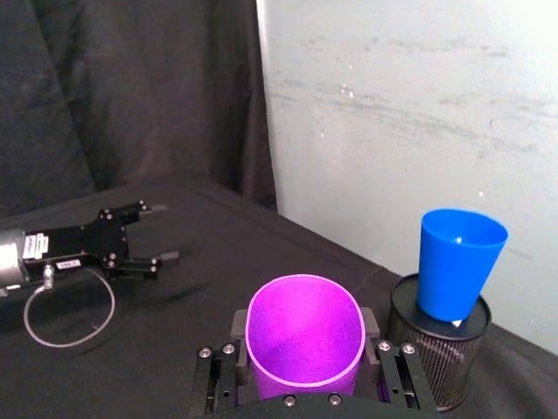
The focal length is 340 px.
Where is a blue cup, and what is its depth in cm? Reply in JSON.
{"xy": [462, 261], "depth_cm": 25.5}
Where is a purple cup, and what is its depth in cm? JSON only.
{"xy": [305, 323], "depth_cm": 17.0}
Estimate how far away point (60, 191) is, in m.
0.718
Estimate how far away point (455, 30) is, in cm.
57.5
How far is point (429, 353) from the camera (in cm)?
28.8
